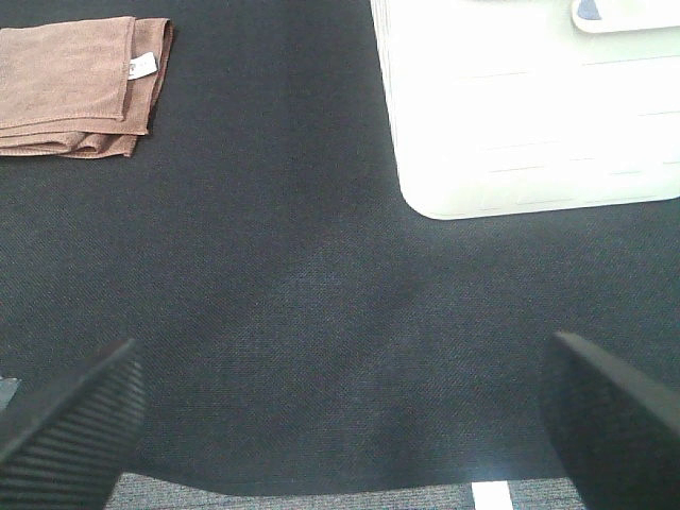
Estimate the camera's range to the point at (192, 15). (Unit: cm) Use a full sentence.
The distance from the camera to the point at (192, 15) is 55.4 cm.

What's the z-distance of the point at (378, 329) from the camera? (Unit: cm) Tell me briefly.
The point at (378, 329) sits 35.5 cm from the camera.

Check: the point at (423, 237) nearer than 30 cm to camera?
no

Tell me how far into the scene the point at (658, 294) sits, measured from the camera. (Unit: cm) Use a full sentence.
From where the picture was taken, the point at (658, 294) is about 35.8 cm away.

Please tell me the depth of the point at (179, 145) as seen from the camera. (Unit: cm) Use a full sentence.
The camera sees the point at (179, 145) at a depth of 45.7 cm.

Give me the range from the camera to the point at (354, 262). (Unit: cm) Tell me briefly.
The camera depth at the point at (354, 262) is 38.5 cm.

